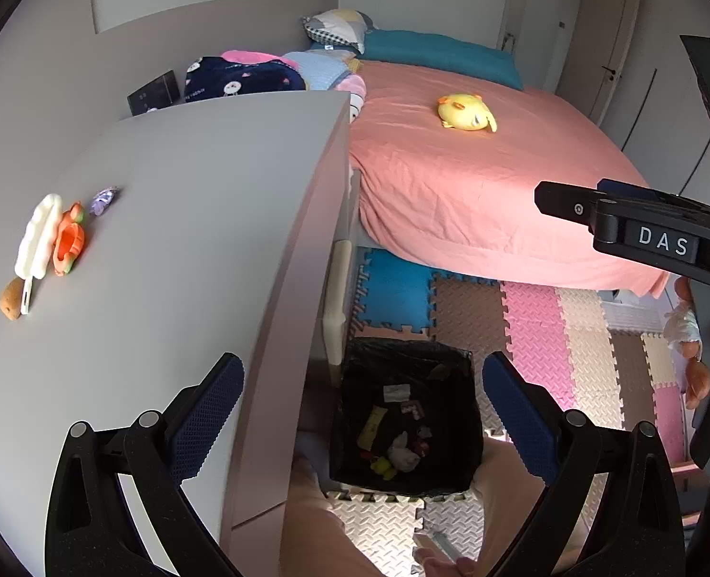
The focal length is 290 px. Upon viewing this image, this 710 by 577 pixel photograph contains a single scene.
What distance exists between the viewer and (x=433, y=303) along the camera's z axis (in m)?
1.03

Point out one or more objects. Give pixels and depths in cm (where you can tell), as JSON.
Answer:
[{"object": "desk", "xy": [197, 239], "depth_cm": 19.2}, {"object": "purple wrapper", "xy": [103, 200]}, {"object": "black-lined trash bin", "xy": [407, 359], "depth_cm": 75.6}]

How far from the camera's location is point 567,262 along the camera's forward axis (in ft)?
2.96

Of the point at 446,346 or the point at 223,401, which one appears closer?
the point at 223,401

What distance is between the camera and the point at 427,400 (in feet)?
2.66

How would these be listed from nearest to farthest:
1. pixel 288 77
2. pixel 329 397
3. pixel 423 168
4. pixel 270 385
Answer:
pixel 270 385 < pixel 288 77 < pixel 423 168 < pixel 329 397

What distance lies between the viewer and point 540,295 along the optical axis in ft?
3.45

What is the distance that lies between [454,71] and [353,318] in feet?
5.40

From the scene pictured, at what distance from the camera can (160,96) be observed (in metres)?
0.48

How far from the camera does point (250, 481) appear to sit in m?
0.14

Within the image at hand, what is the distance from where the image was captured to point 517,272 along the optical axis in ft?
3.24

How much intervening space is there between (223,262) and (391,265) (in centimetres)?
98.1

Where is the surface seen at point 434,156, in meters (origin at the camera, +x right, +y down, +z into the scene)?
(0.225, -0.378, 0.764)

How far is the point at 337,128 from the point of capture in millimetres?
316

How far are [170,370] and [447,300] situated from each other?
3.309 feet

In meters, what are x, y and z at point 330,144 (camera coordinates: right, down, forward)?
(-0.027, -0.153, 0.288)

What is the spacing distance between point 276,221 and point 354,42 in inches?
70.17

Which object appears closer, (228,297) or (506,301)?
(228,297)
